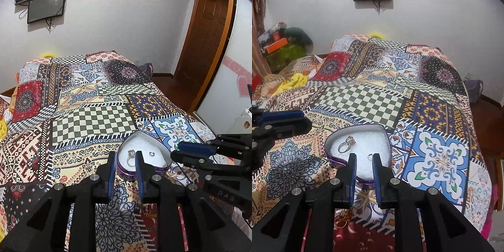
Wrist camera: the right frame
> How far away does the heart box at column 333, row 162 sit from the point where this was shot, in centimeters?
about 16.4 centimeters
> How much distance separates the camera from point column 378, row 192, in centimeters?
about 7.3 centimeters
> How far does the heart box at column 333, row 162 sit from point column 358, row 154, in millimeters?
about 37 millimeters
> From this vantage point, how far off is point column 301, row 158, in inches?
about 7.4 inches
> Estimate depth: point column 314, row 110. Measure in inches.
about 11.0 inches
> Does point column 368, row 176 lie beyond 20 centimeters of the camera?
no
